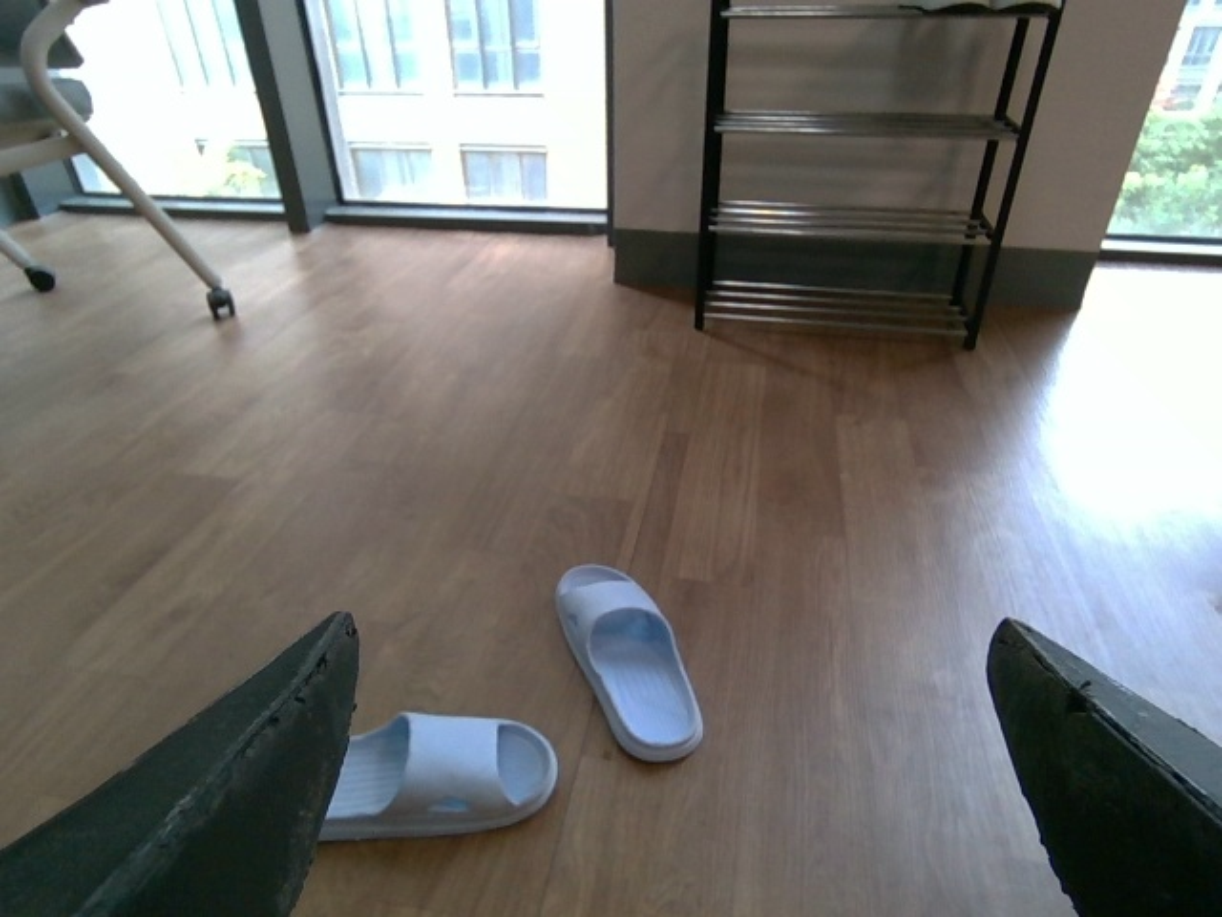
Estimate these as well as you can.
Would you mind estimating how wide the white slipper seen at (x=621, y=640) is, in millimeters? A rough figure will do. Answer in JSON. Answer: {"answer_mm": 91}
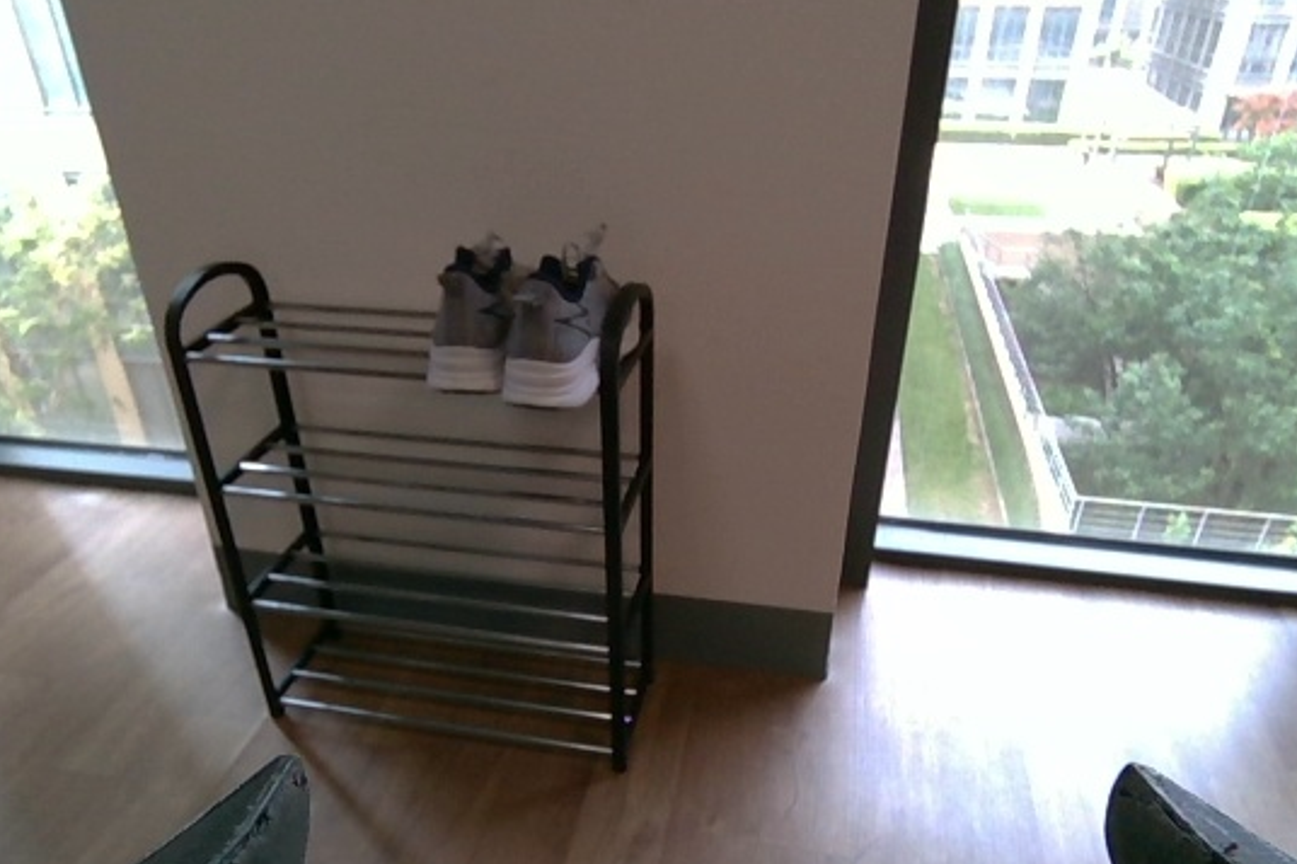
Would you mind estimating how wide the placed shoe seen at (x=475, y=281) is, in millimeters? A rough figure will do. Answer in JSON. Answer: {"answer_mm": 71}
